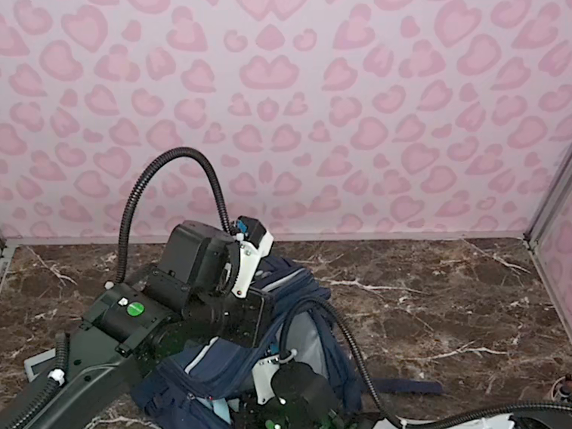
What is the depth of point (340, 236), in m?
1.259
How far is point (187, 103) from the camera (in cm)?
102.8
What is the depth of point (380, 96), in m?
1.018
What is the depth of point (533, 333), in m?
1.069
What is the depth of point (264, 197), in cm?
118.8
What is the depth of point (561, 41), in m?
0.942
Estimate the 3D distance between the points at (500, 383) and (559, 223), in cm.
41.5
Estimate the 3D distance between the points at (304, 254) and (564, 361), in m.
0.526
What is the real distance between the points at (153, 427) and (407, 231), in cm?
71.1
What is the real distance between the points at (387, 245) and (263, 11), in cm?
55.5
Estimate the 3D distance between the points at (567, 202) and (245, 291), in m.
0.851
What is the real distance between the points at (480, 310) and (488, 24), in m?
0.515
